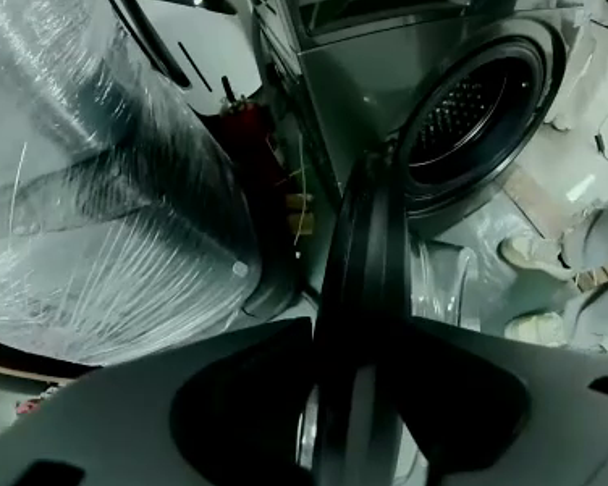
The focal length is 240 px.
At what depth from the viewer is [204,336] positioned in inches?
26.09

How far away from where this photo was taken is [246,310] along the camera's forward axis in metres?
0.679

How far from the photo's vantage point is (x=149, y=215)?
0.350 m

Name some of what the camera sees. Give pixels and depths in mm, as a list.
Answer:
- machine (419, 5): 157 mm

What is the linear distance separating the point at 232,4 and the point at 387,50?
94.6 cm

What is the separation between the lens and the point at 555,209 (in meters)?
0.699

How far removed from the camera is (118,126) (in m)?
0.288

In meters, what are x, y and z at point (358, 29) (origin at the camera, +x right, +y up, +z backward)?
(0.047, 0.207, -0.178)

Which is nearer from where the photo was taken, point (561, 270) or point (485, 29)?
point (485, 29)

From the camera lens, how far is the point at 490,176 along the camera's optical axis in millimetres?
573

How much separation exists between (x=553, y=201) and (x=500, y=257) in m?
0.424

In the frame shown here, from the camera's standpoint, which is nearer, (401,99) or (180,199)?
(401,99)

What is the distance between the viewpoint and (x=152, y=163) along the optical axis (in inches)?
13.90

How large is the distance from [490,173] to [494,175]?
0.020m

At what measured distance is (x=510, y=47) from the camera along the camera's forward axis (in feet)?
0.668

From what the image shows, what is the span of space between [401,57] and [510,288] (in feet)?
2.764

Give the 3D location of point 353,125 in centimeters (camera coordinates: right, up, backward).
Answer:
(6.2, 15.3, -28.7)
